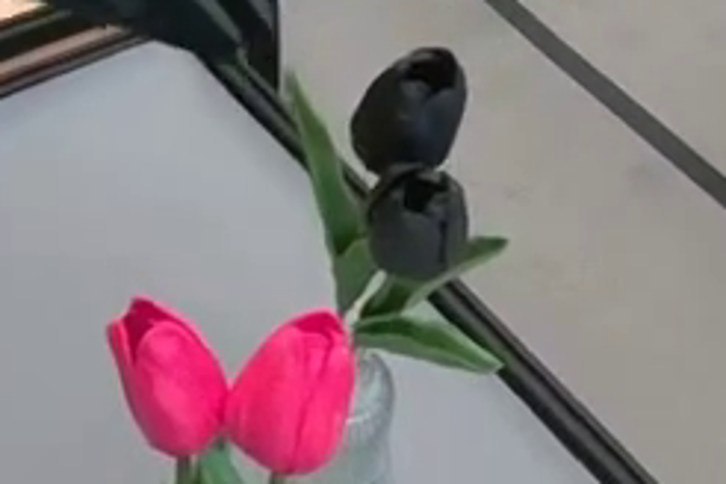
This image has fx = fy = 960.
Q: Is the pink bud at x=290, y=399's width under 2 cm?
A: No.
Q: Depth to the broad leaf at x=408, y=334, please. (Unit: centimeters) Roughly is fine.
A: 38
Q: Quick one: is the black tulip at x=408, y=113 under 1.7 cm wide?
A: No.
